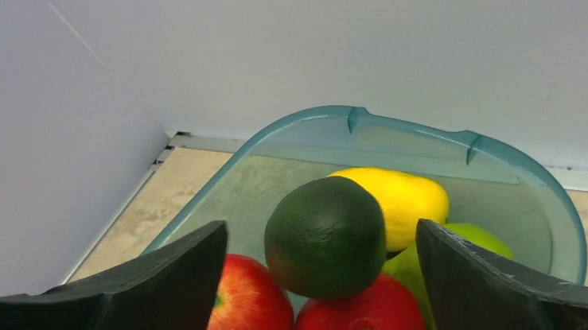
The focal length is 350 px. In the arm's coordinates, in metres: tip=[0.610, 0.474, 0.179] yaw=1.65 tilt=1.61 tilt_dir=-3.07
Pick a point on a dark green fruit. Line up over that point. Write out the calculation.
Dark green fruit: at (325, 236)
Spot straight below the gripper: (326, 241)
Gap right in the picture ~ -0.001 m
Gap up in the picture ~ 0.003 m
Picture right, in the arm's axes = (cos(yaw), sin(yaw)) = (cos(1.65), sin(1.65)) = (-0.079, 0.997)
Picture up, in the arm's axes = (-sin(yaw), cos(yaw)) = (-0.997, -0.079)
Move = gap right * picture right + gap up * picture up = -0.001 * (-0.079, 0.997) + 0.003 * (-0.997, -0.079) = (-0.003, -0.001) m
Goal = tip + move = (0.610, 0.474) + (-0.003, -0.001) = (0.607, 0.473) m
Length of the move = sqrt((-0.003)**2 + (-0.001)**2) = 0.003 m
Lined up before moving (within 0.02 m)? 0.003 < 0.02, so yes
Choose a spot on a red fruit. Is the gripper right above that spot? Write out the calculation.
Red fruit: at (363, 327)
Spot straight below the gripper: (326, 241)
Gap right in the picture ~ 0.003 m
Gap up in the picture ~ -0.022 m
Picture right, in the arm's axes = (cos(yaw), sin(yaw)) = (cos(1.65), sin(1.65)) = (-0.079, 0.997)
Picture up, in the arm's axes = (-sin(yaw), cos(yaw)) = (-0.997, -0.079)
Move = gap right * picture right + gap up * picture up = 0.003 * (-0.079, 0.997) + (-0.022) * (-0.997, -0.079) = (0.022, 0.005) m
Goal = tip + move = (0.610, 0.474) + (0.022, 0.005) = (0.632, 0.479) m
Length of the move = sqrt(0.022**2 + 0.005**2) = 0.023 m
Lined up (within 0.02 m)? 0.023 >= 0.02, so no
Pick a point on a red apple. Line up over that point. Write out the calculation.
Red apple: at (247, 312)
Spot straight below the gripper: (326, 241)
Gap right in the picture ~ -0.047 m
Gap up in the picture ~ -0.017 m
Picture right, in the arm's axes = (cos(yaw), sin(yaw)) = (cos(1.65), sin(1.65)) = (-0.079, 0.997)
Picture up, in the arm's axes = (-sin(yaw), cos(yaw)) = (-0.997, -0.079)
Move = gap right * picture right + gap up * picture up = -0.047 * (-0.079, 0.997) + (-0.017) * (-0.997, -0.079) = (0.021, -0.046) m
Goal = tip + move = (0.610, 0.474) + (0.021, -0.046) = (0.631, 0.428) m
Length of the move = sqrt(0.021**2 + (-0.046)**2) = 0.051 m
Lined up before moving (within 0.02 m)? 0.051 >= 0.02, so no
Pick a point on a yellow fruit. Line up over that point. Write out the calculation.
Yellow fruit: at (399, 196)
Spot straight below the gripper: (326, 241)
Gap right in the picture ~ 0.031 m
Gap up in the picture ~ 0.075 m
Picture right, in the arm's axes = (cos(yaw), sin(yaw)) = (cos(1.65), sin(1.65)) = (-0.079, 0.997)
Picture up, in the arm's axes = (-sin(yaw), cos(yaw)) = (-0.997, -0.079)
Move = gap right * picture right + gap up * picture up = 0.031 * (-0.079, 0.997) + 0.075 * (-0.997, -0.079) = (-0.077, 0.025) m
Goal = tip + move = (0.610, 0.474) + (-0.077, 0.025) = (0.533, 0.499) m
Length of the move = sqrt((-0.077)**2 + 0.025**2) = 0.081 m
Lined up before moving (within 0.02 m)? 0.081 >= 0.02, so no
